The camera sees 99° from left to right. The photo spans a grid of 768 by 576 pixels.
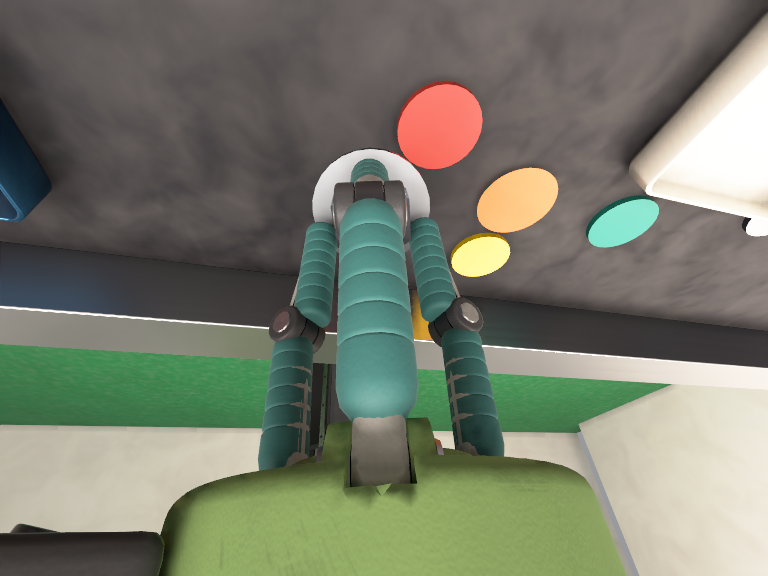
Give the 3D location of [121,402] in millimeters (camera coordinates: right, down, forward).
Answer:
(-2140, 934, 2663)

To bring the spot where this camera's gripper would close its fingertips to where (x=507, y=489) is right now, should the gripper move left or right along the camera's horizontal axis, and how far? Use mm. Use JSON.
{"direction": "right", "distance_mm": 20}

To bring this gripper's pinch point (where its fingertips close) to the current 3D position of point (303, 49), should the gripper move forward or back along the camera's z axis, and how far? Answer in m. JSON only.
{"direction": "forward", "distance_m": 0.039}

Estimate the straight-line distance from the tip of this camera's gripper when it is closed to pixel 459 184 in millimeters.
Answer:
134

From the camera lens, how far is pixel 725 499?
2.556 metres

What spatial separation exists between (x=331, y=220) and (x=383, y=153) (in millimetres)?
37

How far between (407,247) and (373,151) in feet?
0.151

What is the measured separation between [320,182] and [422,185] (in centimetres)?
4.3

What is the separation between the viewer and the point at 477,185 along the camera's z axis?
24.0cm

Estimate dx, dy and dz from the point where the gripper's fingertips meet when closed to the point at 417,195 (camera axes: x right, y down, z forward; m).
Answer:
(0.019, -0.015, 0.012)

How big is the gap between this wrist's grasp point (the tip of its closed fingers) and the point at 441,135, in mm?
109

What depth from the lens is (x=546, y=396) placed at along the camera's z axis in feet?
10.172

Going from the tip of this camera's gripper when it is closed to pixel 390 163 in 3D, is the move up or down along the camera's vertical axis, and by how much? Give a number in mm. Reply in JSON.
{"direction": "up", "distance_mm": 26}

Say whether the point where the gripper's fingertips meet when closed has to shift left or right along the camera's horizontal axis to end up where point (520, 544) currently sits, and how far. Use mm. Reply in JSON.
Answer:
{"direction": "right", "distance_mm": 20}

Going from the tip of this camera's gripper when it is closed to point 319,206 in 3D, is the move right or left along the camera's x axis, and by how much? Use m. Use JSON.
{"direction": "left", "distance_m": 0.023}

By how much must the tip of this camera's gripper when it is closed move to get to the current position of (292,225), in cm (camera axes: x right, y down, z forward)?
(-6.8, -2.5, 13.0)

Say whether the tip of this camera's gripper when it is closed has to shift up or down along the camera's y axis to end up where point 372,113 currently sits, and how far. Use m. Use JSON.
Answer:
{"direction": "up", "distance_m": 0.080}

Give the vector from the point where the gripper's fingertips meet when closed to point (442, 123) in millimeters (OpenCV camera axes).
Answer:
(40, -75, 68)

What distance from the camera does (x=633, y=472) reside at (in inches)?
128.25

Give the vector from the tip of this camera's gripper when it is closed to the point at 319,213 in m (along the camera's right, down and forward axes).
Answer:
(-0.024, -0.008, 0.014)
